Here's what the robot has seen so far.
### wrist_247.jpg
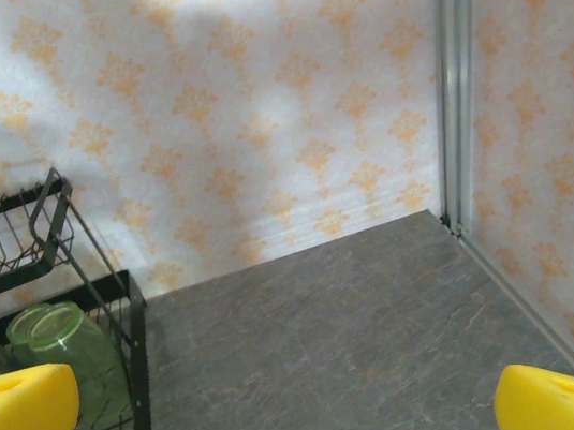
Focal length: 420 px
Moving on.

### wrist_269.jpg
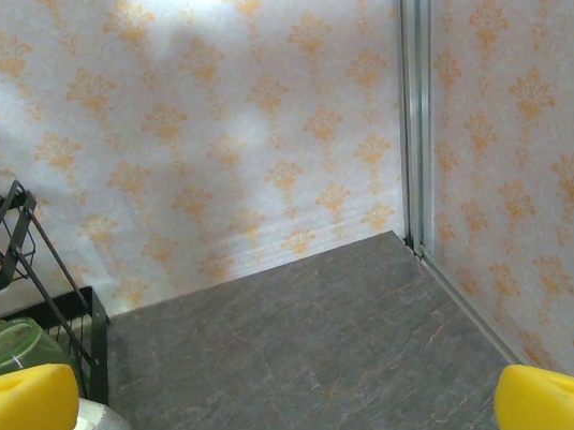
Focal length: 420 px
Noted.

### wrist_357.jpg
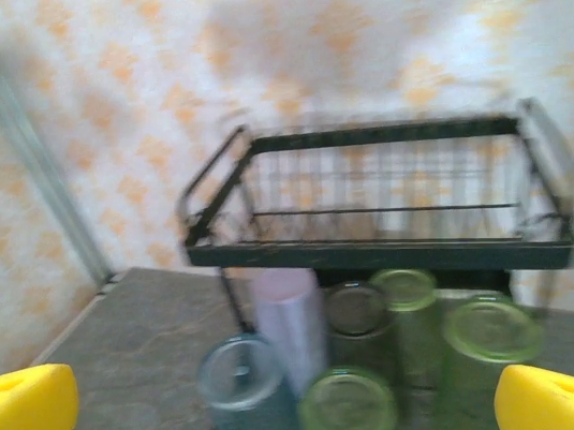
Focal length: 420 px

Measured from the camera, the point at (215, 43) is 46.7 cm away.
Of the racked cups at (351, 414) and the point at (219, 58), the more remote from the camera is the point at (219, 58).
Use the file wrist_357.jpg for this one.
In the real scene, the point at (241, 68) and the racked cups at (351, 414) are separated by 36.9 cm, point to point.
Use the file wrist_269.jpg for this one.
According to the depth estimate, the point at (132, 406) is 52.8 cm from the camera.
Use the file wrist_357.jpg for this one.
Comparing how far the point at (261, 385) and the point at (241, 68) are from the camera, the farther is the point at (241, 68).
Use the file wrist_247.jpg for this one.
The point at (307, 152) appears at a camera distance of 61.9 cm.
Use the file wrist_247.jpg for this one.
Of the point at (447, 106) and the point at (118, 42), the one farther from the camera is the point at (447, 106).
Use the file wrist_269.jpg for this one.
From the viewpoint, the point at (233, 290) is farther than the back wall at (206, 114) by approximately 11.6 cm.
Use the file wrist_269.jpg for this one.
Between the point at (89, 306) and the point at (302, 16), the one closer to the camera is the point at (302, 16).
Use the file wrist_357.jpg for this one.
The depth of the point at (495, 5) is 35.8 cm.
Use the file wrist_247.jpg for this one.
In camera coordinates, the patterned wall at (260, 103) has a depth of 56.8 cm.
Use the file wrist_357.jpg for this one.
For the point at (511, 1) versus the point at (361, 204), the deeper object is the point at (361, 204).
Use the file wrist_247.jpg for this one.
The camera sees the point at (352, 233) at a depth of 70.9 cm.
